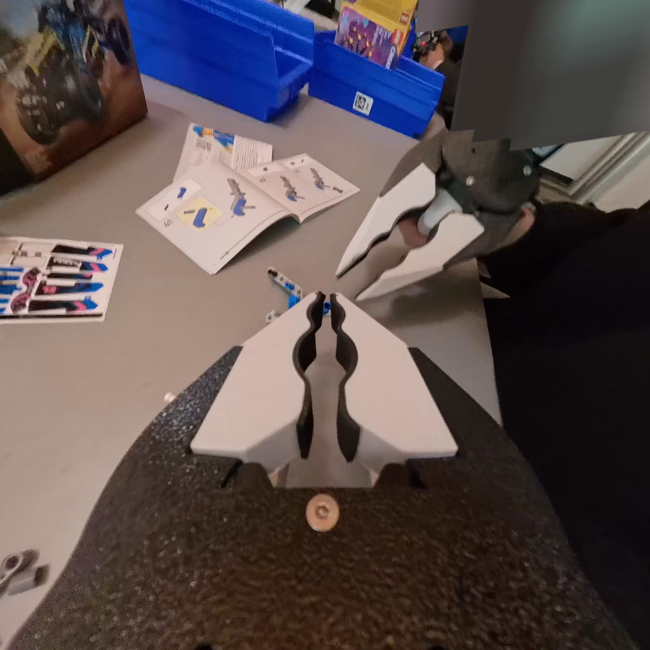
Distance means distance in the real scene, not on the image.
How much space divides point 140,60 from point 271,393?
1.921 feet

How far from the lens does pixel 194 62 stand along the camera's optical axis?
1.275 ft

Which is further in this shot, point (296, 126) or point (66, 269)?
point (296, 126)

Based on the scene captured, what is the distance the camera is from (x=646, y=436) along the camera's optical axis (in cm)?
14.6

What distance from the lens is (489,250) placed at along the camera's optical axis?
194 mm

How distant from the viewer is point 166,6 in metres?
0.345

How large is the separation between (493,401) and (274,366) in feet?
0.761

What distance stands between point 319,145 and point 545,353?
0.427 metres

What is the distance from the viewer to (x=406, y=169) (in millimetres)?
199

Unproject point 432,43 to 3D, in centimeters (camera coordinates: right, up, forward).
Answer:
(32.6, 85.5, 83.0)

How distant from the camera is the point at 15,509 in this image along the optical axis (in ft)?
0.427

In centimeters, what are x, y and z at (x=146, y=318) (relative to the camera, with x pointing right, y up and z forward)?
(-13.2, 0.5, 20.1)

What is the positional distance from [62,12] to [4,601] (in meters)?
0.399

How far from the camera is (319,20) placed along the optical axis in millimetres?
1150

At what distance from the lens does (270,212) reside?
0.270m

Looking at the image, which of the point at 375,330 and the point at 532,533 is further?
the point at 375,330

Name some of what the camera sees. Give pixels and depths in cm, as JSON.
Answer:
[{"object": "open instruction booklet", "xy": [242, 207], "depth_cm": 26.6}, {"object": "blue bins", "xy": [225, 52], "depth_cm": 37.0}]

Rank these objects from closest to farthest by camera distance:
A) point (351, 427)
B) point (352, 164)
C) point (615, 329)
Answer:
point (351, 427) < point (615, 329) < point (352, 164)
